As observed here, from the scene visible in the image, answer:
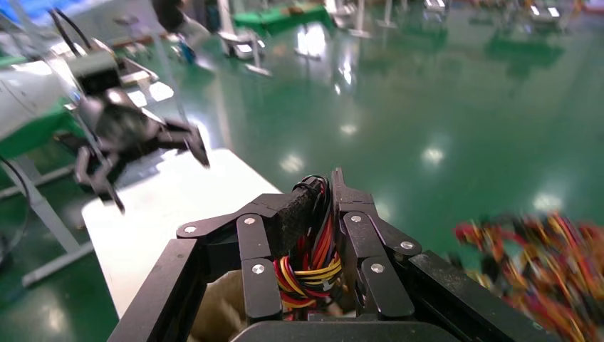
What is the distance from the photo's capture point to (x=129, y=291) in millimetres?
855

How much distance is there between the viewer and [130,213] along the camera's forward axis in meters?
1.100

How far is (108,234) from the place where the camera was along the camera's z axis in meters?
1.029

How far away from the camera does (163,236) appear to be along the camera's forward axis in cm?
99.6

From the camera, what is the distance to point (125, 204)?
1140 millimetres
